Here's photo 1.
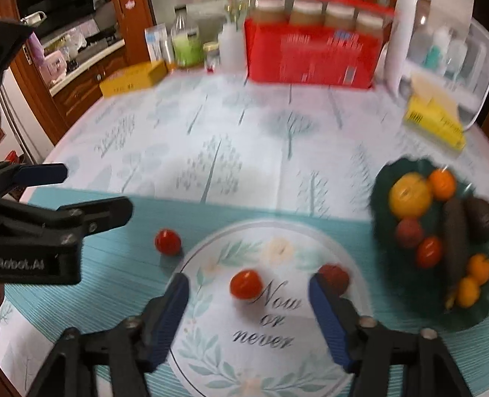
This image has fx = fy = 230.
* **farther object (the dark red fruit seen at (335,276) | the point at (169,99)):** the point at (169,99)
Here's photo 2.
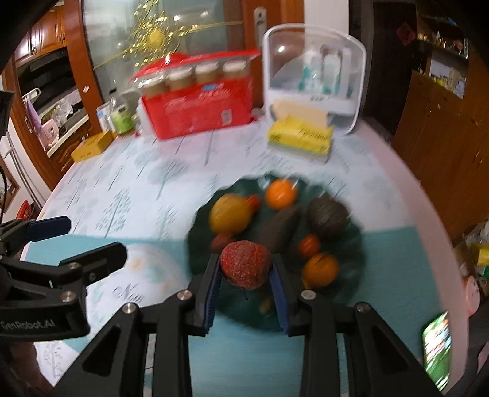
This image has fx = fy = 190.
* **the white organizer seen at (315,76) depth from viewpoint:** 39.3cm
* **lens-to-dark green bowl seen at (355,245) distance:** 21.4cm
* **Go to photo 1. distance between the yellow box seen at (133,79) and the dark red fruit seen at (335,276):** 61.1cm
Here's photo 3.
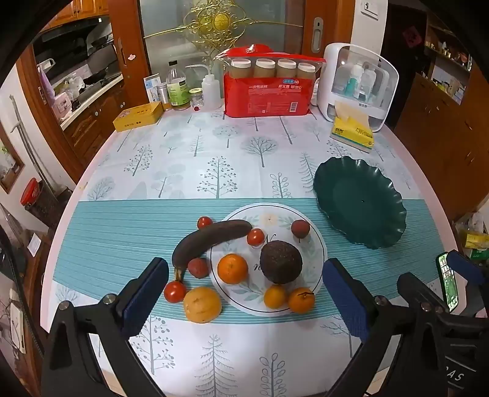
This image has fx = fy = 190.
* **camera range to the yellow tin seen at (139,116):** 52.3cm
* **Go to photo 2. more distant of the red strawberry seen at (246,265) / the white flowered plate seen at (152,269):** the white flowered plate
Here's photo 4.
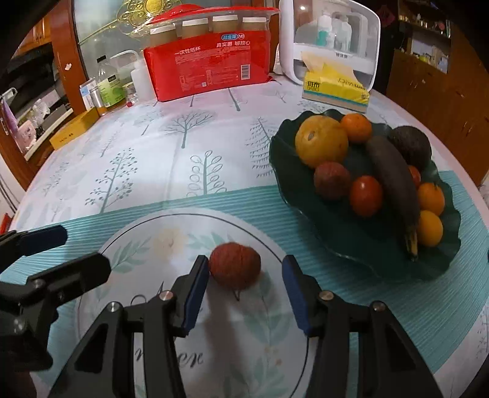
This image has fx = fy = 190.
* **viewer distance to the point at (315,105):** 29.1cm
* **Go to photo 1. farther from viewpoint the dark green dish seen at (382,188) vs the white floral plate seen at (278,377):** the dark green dish
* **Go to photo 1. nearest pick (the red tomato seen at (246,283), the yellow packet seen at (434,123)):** the red tomato
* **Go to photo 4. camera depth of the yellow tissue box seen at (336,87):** 26.3cm
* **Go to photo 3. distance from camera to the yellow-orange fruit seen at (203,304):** 20.8cm
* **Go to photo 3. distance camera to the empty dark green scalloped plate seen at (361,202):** 34.9cm
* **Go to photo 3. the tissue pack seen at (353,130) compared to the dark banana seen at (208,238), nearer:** the dark banana
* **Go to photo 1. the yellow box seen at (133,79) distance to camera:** 48.1cm
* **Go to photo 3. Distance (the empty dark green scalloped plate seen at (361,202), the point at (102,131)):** 181.8cm
